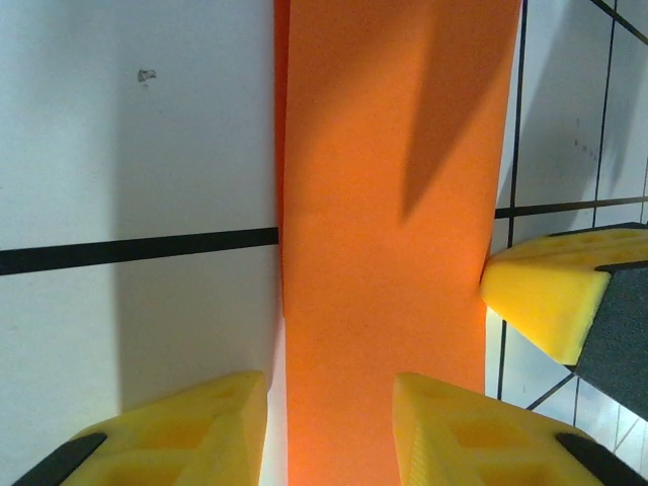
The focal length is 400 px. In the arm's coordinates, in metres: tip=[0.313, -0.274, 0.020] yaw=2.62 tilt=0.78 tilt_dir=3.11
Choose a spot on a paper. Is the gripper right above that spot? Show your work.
Paper: at (390, 203)
Where the gripper would land: (300, 375)
Gap right in the image: about 0.029 m
Gap up in the image: about 0.043 m
Image right, in the arm's axes = (cos(yaw), sin(yaw)) = (cos(2.62), sin(2.62)) = (-0.867, 0.498)
Image up, in the arm's axes = (-sin(yaw), cos(yaw)) = (-0.498, -0.867)
Move = gap right * image right + gap up * image up = 0.029 * (-0.867, 0.498) + 0.043 * (-0.498, -0.867) = (-0.047, -0.023) m
New position = tip + move = (0.313, -0.274) + (-0.047, -0.023) = (0.266, -0.297) m
Distance to move = sqrt((-0.047)^2 + (-0.023)^2) = 0.052 m
Lined up (within 0.02 m)? 0.052 >= 0.02, so no
